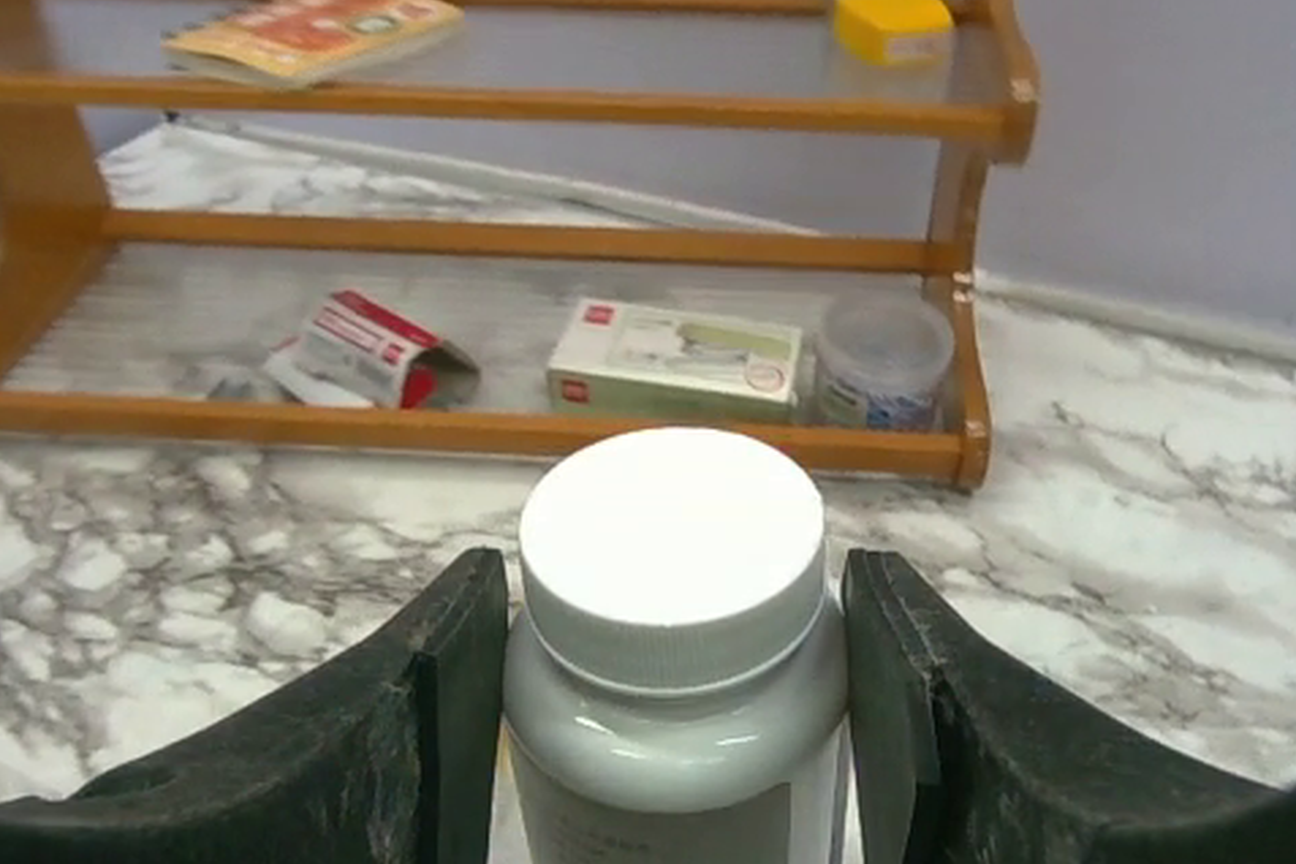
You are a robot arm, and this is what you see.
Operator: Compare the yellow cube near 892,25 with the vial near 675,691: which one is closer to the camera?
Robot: The vial
